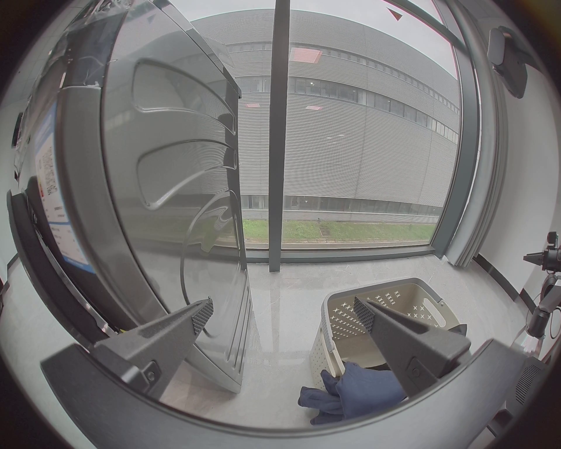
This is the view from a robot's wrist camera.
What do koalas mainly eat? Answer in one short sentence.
Koalas mainly eat eucalyptus leaves.
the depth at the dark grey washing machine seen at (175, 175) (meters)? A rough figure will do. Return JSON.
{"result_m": 0.13}
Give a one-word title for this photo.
Laundry
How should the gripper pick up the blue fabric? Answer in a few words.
Pinch a loose fold gently
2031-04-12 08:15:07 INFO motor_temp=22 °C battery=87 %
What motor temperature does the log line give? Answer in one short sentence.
The log line gives a motor temperature of 22 °C.
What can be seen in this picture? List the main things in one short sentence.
There is a grey appliance, a plastic basket, a dark blue cloth, two gripper fingers and a large window with a building outside.
